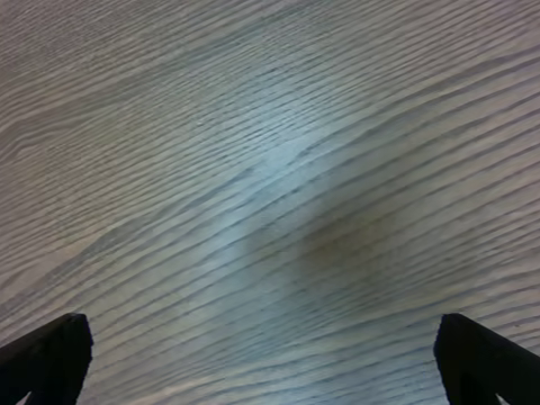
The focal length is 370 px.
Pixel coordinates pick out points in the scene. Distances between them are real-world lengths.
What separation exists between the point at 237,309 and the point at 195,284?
3.5cm

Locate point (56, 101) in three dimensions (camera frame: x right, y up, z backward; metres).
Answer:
(-0.156, 0.074, -0.260)

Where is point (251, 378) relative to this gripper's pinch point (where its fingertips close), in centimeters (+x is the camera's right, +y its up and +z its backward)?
(-1.0, -8.7, -15.7)

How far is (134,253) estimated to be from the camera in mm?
258

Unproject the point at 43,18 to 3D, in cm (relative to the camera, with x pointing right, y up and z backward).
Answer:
(-16.6, 13.5, -25.9)

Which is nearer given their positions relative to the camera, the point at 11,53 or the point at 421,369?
the point at 421,369

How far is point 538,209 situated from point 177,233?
23.3cm

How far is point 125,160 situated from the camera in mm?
256

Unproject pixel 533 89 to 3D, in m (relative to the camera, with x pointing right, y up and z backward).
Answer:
(0.162, 0.070, -0.228)

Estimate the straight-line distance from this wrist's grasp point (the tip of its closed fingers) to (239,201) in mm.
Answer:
159

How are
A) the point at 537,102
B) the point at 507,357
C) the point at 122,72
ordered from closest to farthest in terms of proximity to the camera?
1. the point at 507,357
2. the point at 537,102
3. the point at 122,72

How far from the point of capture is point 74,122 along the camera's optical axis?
259 millimetres

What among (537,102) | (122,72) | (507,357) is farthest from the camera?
(122,72)

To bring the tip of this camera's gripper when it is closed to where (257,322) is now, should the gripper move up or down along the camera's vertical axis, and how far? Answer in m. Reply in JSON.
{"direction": "down", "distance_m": 0.048}

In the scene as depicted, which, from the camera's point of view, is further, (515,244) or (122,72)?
(122,72)

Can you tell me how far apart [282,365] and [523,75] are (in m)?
0.24

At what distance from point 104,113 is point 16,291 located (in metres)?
0.15

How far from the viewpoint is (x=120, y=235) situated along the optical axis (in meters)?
0.26

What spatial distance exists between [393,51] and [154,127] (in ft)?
0.55

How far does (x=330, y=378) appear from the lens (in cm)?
24.6

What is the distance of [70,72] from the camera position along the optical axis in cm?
25.8

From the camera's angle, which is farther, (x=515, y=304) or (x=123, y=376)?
(x=123, y=376)

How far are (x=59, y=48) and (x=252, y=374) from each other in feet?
0.89

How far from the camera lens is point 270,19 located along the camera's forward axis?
243mm

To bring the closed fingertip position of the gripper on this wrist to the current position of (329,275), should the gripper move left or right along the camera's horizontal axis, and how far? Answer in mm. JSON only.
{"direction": "right", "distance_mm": 42}

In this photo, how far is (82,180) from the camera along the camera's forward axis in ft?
0.85

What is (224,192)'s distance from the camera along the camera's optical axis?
0.819 feet
